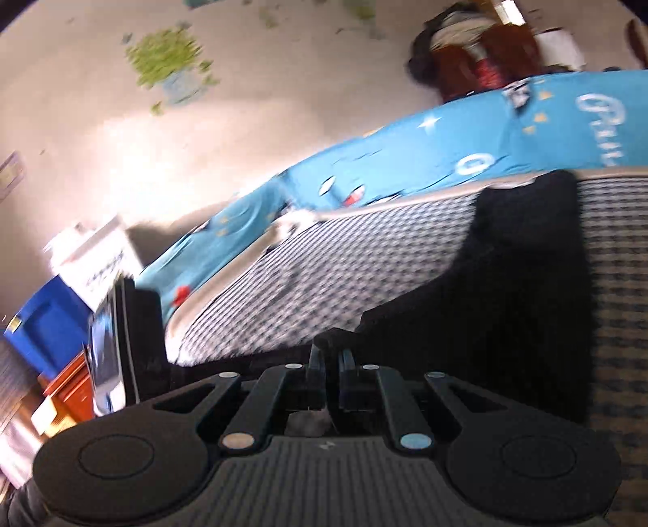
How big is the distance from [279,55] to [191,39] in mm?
425

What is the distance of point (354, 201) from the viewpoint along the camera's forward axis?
0.753 meters

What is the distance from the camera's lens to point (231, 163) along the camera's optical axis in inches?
43.32

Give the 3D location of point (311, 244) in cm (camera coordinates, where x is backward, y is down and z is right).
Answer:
(-68.6, -8.5, -3.6)

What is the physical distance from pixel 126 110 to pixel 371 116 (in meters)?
1.176

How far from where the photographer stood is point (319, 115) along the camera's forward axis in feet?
4.152

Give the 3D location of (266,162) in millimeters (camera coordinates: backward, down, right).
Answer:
(-1178, -497, -255)

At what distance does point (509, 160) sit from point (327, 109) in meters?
1.085

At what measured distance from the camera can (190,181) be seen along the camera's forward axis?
3.376ft

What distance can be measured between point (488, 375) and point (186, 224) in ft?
3.620

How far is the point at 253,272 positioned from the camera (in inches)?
27.72

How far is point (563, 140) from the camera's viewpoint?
0.352m

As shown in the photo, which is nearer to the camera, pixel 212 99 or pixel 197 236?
pixel 197 236

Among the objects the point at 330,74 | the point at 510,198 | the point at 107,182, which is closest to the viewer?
the point at 510,198

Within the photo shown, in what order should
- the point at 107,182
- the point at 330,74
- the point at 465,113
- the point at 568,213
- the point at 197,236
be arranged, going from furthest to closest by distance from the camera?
the point at 330,74, the point at 107,182, the point at 197,236, the point at 465,113, the point at 568,213

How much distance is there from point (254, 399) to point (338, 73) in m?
1.627

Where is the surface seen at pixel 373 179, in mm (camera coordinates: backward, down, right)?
(-685, -244, 109)

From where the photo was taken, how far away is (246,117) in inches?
43.20

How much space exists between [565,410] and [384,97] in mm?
1718

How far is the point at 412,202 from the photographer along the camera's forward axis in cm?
59.7

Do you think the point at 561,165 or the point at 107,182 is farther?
the point at 107,182

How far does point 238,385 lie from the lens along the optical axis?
8.5 cm

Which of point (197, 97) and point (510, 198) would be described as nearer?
point (510, 198)
